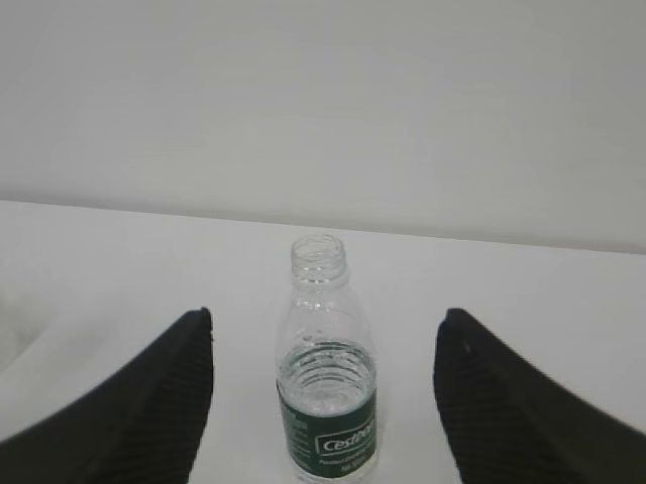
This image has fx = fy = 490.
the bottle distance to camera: 10.9 inches
